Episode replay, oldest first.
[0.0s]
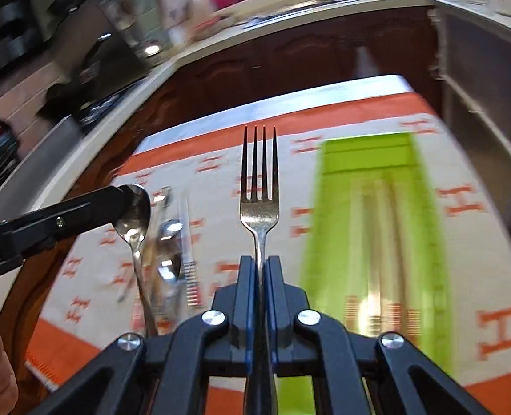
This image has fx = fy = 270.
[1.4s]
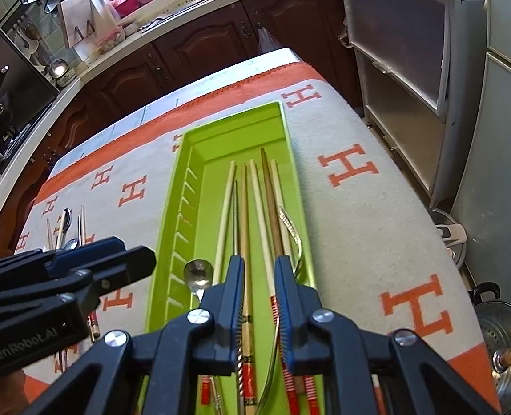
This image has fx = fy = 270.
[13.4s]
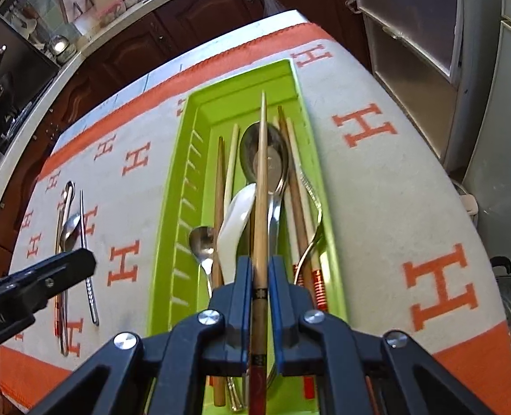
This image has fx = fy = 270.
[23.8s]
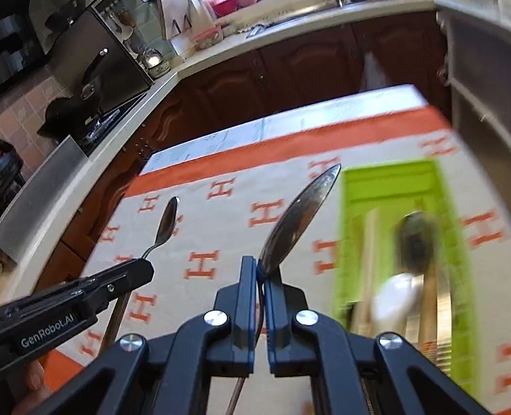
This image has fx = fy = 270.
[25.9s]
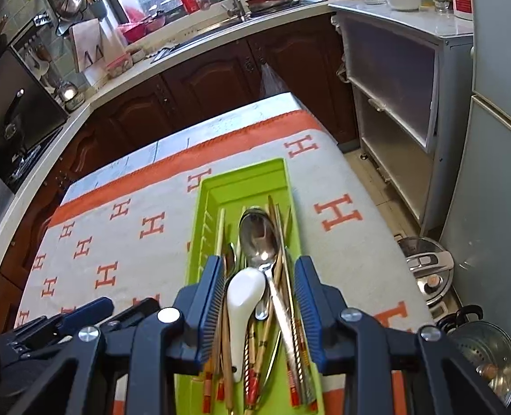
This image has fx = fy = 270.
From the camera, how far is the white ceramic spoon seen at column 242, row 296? About 24.9 cm.
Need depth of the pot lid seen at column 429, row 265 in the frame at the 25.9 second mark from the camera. About 67.1 cm.
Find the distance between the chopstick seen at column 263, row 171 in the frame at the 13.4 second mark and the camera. About 15.8 cm.
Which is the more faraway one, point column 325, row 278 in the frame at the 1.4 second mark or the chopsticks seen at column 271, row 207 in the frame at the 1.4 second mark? The chopsticks seen at column 271, row 207 in the frame at the 1.4 second mark.
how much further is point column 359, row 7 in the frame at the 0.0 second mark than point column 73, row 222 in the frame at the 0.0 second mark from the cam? About 59.9 cm.
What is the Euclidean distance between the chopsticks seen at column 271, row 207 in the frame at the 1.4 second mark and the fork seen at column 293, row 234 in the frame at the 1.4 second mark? About 3.6 cm.
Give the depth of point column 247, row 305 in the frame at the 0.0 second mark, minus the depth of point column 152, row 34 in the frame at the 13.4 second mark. -72.1 cm.
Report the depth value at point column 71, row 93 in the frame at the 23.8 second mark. About 98.6 cm.
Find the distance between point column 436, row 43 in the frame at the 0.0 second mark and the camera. About 73.6 cm.
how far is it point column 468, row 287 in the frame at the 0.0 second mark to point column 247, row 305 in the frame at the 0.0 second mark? About 21.2 cm.
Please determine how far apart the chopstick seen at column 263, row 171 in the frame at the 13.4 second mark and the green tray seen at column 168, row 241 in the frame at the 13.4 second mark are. About 8.5 cm.
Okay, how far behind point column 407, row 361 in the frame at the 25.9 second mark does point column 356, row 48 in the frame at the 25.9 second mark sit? About 73.0 cm.
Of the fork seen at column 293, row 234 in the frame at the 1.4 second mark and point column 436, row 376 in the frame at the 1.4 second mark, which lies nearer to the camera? Point column 436, row 376 in the frame at the 1.4 second mark.
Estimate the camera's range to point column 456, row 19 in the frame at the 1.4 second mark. About 30.8 cm.
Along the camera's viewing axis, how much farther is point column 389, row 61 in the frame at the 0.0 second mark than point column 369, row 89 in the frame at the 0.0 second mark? About 39.1 cm.
